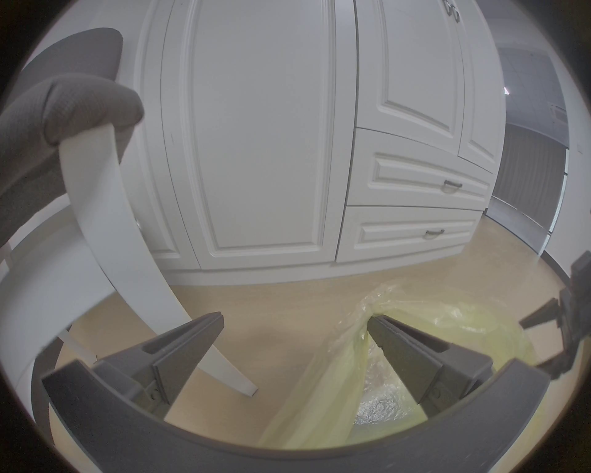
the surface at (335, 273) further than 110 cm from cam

No

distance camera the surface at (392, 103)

25.7 cm

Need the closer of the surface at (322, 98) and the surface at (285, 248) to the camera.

The surface at (322, 98)

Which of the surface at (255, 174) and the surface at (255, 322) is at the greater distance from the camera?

The surface at (255, 322)

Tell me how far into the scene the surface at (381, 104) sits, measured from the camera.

25.8 cm

